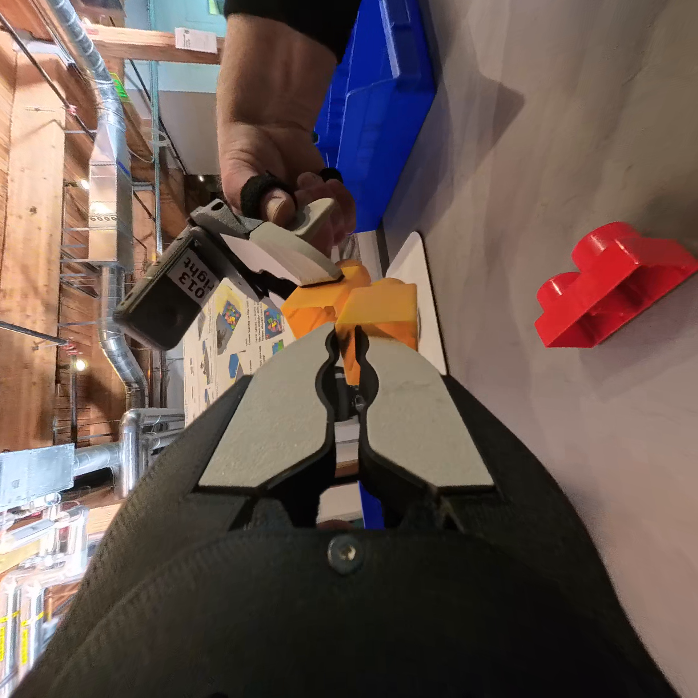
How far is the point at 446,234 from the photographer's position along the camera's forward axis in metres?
0.329

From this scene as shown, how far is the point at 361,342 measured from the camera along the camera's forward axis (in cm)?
11.7

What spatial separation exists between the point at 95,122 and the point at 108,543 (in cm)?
574.8

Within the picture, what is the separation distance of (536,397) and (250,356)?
365 millimetres

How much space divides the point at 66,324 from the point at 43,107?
7.127 ft

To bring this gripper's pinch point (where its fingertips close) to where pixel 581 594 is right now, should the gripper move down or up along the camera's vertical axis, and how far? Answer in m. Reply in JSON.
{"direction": "down", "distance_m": 0.050}

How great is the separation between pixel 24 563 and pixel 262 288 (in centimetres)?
329.3

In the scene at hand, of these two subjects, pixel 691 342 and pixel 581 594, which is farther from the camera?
pixel 691 342

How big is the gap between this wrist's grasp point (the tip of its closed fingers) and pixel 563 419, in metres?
0.175

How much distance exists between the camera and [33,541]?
178.0 centimetres

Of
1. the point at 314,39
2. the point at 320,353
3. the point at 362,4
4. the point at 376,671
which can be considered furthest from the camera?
the point at 362,4

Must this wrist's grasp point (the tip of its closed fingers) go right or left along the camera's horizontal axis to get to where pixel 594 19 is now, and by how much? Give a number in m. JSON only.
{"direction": "right", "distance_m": 0.135}

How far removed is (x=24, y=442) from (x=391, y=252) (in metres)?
3.432

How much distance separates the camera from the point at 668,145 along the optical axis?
0.136m

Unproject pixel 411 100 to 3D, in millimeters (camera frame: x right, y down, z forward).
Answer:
(68, -272, 321)

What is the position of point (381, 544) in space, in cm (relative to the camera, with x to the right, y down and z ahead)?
(0.5, 3.3, 5.0)

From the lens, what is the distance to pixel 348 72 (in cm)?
46.5

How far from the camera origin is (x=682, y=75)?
12.9 cm

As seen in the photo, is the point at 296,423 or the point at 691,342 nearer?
the point at 296,423

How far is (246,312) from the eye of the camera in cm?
45.7

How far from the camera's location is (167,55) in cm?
333.0

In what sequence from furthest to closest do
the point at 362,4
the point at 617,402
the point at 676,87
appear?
the point at 362,4
the point at 617,402
the point at 676,87

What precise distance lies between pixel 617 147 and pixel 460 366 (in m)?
0.216

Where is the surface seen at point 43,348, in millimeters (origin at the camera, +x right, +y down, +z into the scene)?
(-2662, -2, 2552)

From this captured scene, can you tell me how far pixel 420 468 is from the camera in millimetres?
67

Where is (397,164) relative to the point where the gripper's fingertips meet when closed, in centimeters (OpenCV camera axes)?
(6.8, -24.9, 26.9)

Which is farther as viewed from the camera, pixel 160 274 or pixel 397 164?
pixel 397 164
